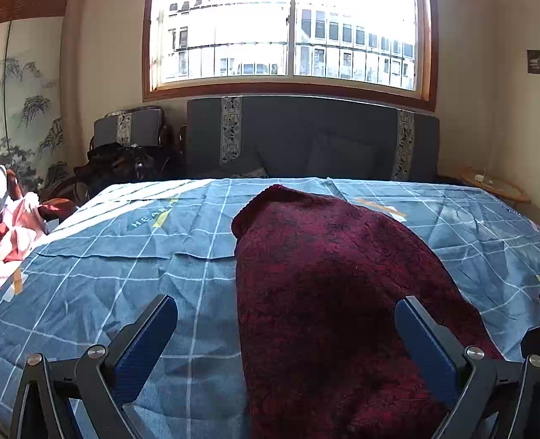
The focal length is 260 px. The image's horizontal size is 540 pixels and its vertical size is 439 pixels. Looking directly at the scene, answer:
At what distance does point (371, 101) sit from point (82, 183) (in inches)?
75.71

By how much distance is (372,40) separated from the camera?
1.41 m

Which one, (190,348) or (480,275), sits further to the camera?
(480,275)

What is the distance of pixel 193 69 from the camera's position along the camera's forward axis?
159.7 cm

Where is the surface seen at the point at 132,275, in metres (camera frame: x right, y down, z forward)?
(-0.206, 0.083, 0.338)

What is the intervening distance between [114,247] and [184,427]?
1.120 ft

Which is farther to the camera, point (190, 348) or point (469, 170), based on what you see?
point (469, 170)

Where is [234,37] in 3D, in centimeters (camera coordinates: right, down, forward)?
(-27.3, -129.2, 149.0)

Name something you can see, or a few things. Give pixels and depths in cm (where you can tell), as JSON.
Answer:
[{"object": "window", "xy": [292, 16]}, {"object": "red garment", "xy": [334, 315], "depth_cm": 19.3}]

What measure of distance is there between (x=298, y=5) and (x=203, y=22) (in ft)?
2.28

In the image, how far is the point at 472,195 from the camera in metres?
0.66

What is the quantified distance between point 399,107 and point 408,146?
1.060ft

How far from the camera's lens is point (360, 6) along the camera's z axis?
1.29 m

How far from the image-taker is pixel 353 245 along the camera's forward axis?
0.804ft

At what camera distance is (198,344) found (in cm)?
24.5

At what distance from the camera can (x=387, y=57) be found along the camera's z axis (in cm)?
145.6

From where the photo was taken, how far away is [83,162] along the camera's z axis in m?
1.67

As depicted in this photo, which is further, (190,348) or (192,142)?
(192,142)
